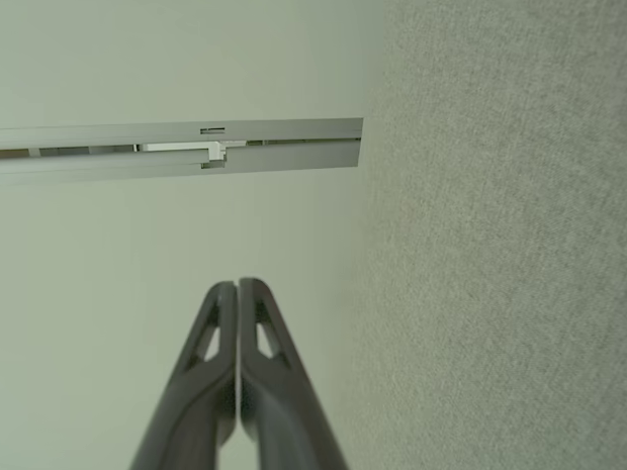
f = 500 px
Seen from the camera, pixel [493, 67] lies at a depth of 23 centimeters.
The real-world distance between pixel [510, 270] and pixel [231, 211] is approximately 60 centimeters.
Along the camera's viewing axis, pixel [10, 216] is 70 centimeters out.
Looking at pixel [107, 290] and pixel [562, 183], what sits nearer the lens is pixel [562, 183].
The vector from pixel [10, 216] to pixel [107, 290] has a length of 20 centimeters.
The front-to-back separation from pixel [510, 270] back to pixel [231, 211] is 56 centimeters.
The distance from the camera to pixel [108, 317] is 83 centimeters.
